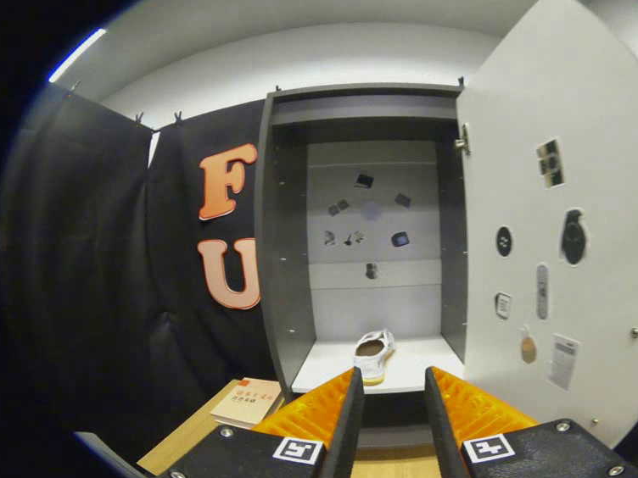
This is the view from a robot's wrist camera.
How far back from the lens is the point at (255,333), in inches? 39.9 in or so.
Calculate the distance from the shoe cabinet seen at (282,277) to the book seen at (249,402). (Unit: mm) That's roughly 467 mm.
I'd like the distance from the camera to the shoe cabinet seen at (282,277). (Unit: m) I'd estimate 0.521 m.
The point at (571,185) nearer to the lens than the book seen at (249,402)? yes
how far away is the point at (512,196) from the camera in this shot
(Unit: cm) Around 24.0 cm.
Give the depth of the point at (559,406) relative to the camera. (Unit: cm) 12.5 cm or so.
